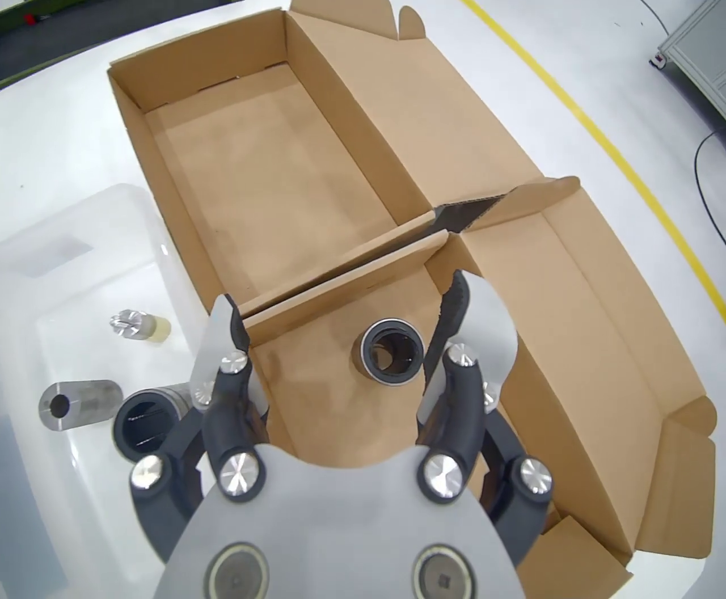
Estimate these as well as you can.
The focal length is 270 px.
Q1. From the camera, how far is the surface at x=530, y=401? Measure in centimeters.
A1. 24.7

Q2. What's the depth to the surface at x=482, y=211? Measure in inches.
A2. 10.0

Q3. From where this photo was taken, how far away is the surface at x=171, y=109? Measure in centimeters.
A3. 33.1

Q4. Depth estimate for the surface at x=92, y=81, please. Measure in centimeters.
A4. 33.6

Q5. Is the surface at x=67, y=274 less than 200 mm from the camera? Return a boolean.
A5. False

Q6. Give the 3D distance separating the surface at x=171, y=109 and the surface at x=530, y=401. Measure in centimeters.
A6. 52.8

